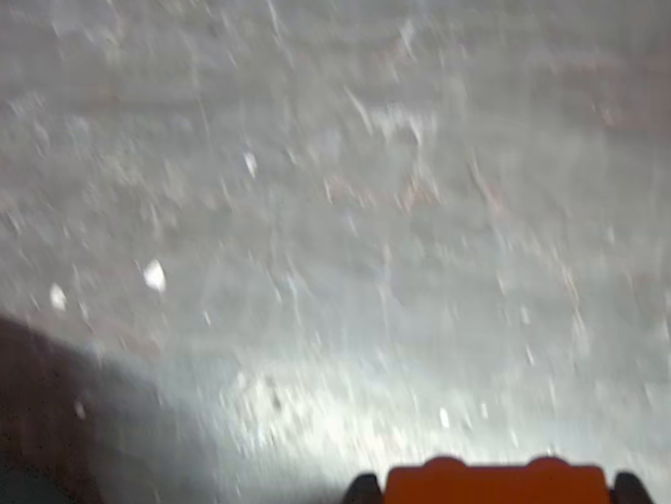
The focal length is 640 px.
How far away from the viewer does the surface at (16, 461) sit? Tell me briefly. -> Somewhere near 31.5cm.
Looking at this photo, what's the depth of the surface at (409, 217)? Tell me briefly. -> About 22.8cm.
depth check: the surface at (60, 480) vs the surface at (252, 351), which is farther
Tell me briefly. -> the surface at (60, 480)
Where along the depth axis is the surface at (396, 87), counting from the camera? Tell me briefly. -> Around 22.4cm.
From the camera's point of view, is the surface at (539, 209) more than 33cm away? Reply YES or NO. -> NO
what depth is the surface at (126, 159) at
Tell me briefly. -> About 28.0cm from the camera.
